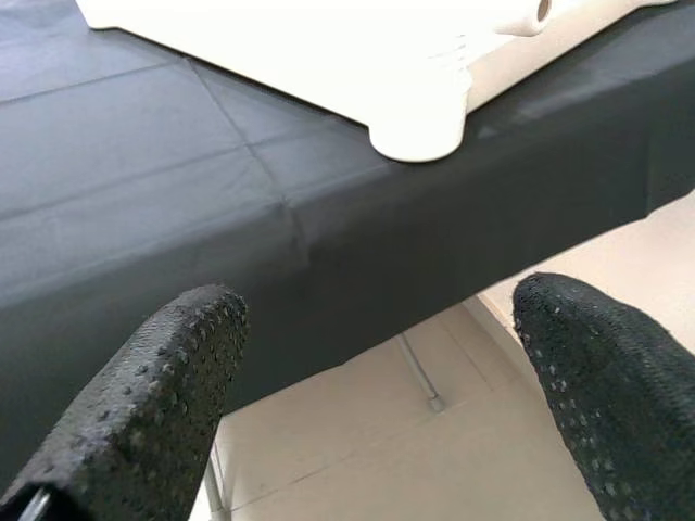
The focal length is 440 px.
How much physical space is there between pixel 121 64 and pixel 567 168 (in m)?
0.372

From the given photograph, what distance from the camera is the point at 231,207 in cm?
22.0

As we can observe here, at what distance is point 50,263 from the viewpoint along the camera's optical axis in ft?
0.659

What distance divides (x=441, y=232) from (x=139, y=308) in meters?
0.155

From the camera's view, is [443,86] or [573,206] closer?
[443,86]

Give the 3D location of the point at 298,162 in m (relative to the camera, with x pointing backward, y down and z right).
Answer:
(-0.244, -0.055, -0.029)

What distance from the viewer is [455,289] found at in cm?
26.1

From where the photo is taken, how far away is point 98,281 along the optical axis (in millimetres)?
197

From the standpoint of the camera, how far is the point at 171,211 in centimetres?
22.2

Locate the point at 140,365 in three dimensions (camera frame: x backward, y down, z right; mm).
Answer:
(-65, 15, -31)

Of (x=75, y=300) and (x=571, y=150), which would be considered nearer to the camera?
(x=75, y=300)

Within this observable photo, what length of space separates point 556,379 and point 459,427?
2.630 ft

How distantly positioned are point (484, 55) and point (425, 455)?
72.3cm

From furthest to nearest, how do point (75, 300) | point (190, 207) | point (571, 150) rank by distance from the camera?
point (571, 150) → point (190, 207) → point (75, 300)

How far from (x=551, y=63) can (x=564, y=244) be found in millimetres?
123

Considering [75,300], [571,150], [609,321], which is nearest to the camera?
[609,321]

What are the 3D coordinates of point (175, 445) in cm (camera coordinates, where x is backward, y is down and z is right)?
(-6.7, 2.8, -2.6)

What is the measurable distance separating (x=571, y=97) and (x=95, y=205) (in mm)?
275

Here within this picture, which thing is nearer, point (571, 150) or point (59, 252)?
point (59, 252)

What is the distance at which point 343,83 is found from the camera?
0.257 m

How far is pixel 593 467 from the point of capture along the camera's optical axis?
0.073m

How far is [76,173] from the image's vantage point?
0.256 metres

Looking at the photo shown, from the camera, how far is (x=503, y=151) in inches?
9.59
